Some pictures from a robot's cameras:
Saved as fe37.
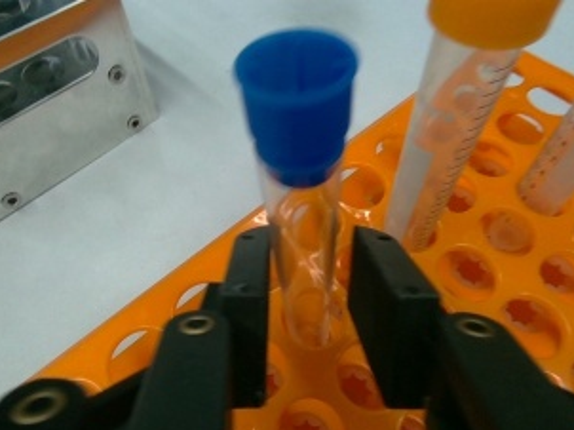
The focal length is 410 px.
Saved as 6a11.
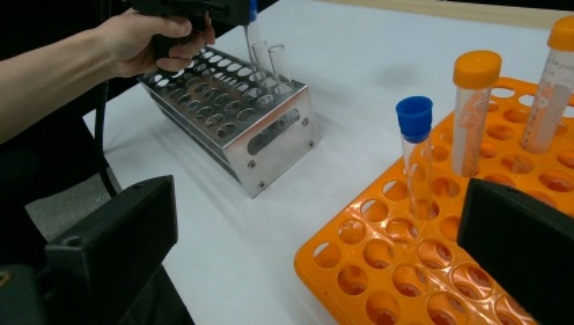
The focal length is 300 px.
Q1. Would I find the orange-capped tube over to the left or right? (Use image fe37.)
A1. right

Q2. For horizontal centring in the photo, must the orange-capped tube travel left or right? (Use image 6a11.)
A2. left

